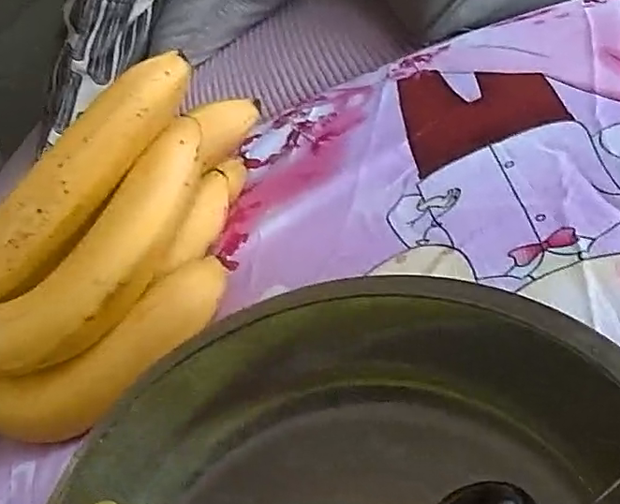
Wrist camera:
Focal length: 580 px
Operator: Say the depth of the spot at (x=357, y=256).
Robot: 24.9 cm
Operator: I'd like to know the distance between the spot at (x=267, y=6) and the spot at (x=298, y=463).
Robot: 46.2 cm
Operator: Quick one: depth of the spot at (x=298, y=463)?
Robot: 18.8 cm
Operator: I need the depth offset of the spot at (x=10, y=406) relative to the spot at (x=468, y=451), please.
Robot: 10.2 cm
